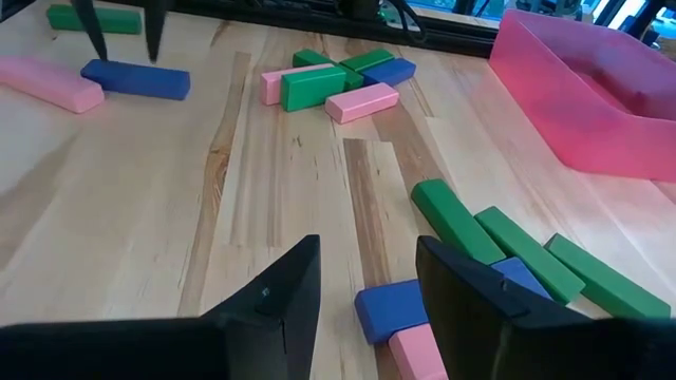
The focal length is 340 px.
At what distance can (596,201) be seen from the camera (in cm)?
29.9

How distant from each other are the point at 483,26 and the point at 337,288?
1.637 feet

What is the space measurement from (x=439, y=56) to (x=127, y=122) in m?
0.38

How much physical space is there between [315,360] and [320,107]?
0.727 feet

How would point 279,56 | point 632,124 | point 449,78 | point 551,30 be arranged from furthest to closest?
point 551,30 → point 449,78 → point 279,56 → point 632,124

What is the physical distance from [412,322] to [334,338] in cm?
4.0

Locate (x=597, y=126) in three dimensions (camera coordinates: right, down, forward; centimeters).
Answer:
(21.6, -5.5, 29.3)

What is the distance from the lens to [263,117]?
11.49 inches

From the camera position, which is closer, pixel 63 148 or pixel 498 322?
pixel 498 322

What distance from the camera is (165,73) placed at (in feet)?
0.93

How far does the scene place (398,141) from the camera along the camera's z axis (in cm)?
30.4

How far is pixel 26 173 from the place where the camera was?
0.21 m

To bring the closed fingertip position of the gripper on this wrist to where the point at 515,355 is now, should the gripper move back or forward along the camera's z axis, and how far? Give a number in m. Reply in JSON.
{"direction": "back", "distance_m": 0.051}

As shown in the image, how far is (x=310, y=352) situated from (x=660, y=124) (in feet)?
1.13

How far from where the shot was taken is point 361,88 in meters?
0.35

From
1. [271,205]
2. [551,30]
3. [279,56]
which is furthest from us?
[551,30]

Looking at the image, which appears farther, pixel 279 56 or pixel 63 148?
pixel 279 56

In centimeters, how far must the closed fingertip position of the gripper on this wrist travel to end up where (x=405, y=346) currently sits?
7.8

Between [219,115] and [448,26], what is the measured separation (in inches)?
14.96

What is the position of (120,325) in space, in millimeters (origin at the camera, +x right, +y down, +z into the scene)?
(-24, 14, 36)

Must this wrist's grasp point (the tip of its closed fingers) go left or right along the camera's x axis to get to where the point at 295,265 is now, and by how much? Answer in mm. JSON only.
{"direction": "left", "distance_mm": 23}

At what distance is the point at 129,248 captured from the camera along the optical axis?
0.609 feet

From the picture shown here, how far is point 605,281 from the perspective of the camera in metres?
0.21

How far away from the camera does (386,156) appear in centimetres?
28.6

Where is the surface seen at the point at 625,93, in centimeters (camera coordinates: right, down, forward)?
(37.3, -12.9, 45.6)

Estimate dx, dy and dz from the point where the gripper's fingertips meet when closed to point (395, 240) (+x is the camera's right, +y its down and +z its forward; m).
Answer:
(0.022, 0.014, 0.116)
